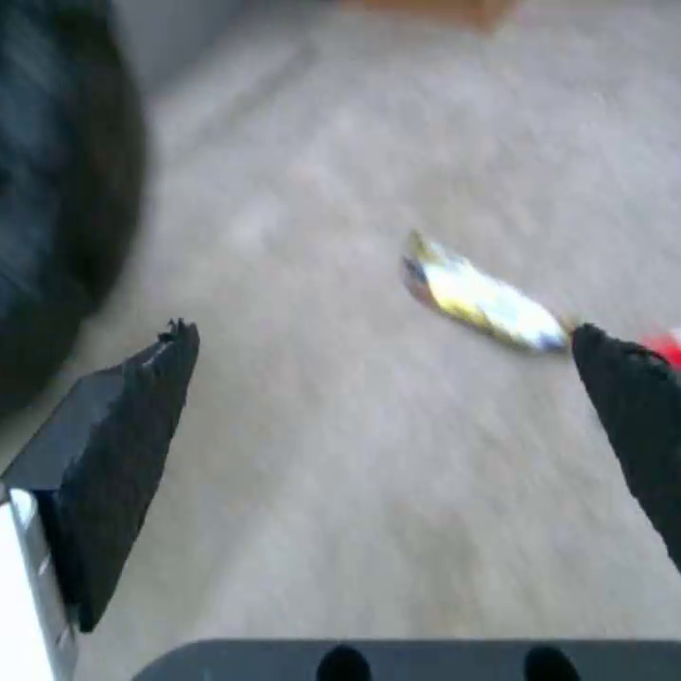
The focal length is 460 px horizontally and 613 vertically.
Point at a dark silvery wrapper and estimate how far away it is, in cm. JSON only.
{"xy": [480, 305], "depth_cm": 48.2}
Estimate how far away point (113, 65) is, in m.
0.281
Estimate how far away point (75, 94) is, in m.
0.259
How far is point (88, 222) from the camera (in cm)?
27.5
